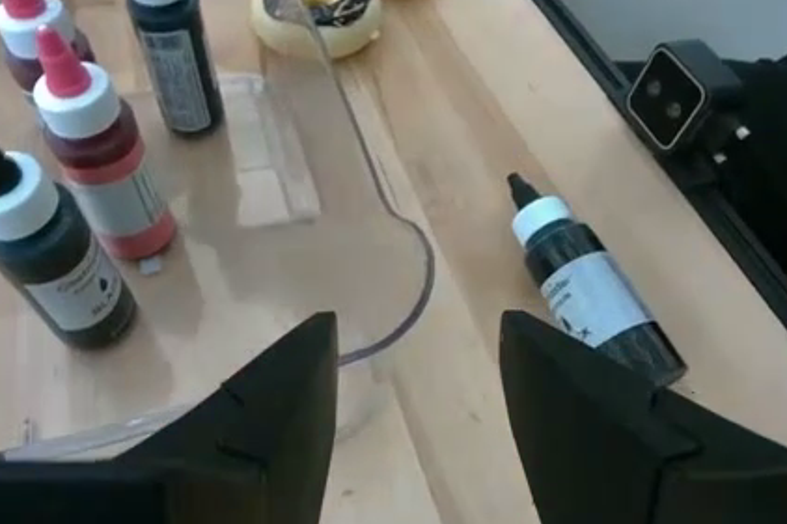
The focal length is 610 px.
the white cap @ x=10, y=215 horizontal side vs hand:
Left
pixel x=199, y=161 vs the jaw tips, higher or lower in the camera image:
Higher
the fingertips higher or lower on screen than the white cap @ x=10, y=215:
Lower
